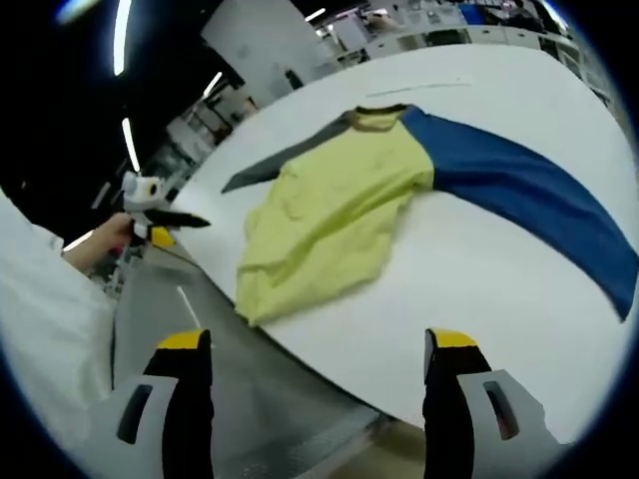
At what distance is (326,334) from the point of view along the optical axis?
0.19 m

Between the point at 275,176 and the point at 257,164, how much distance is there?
175mm

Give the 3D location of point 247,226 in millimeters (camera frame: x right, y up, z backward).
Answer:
(-118, 23, -348)

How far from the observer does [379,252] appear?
0.637 ft

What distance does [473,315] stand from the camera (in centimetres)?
12.3

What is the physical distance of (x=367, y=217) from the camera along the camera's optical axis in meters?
0.22

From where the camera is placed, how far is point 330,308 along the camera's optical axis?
202mm

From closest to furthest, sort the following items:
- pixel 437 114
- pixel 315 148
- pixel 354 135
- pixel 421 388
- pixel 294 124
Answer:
pixel 421 388 → pixel 437 114 → pixel 354 135 → pixel 315 148 → pixel 294 124

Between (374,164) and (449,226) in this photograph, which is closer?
(449,226)

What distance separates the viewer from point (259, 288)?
0.26 meters

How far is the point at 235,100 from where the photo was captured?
3.40m

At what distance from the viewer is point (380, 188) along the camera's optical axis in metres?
0.22

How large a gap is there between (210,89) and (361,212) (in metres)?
4.89

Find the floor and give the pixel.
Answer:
[250,384]

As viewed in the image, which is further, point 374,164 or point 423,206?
point 374,164

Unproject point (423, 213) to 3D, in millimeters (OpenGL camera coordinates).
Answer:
(112, 28, -201)

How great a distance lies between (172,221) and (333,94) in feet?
2.20

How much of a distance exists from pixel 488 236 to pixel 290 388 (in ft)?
0.77
